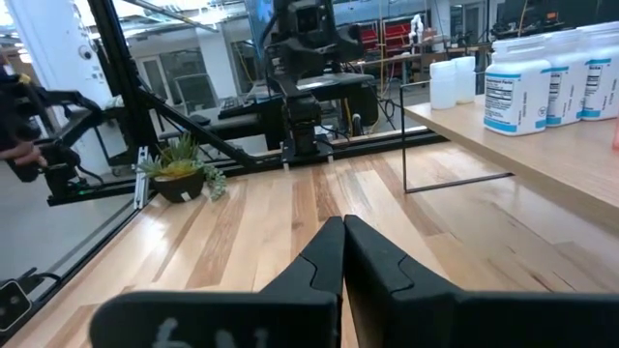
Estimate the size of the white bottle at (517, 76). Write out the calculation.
Physical size ≈ 8.7 cm
Endpoints: (515, 135), (519, 38)
Size in the image = √((519 - 515)² + (135 - 38)²) = 97 px
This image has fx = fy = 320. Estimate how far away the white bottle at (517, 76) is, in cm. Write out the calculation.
Depth = focal length × physical size / size in the image = 320 × 8.7 / 97 = 28.7 cm
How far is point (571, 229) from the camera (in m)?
0.383
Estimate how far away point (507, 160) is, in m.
0.250
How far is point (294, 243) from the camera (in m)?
0.451
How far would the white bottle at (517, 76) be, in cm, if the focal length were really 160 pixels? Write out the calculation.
Depth = focal length × physical size / size in the image = 160 × 8.7 / 97 = 14.4 cm
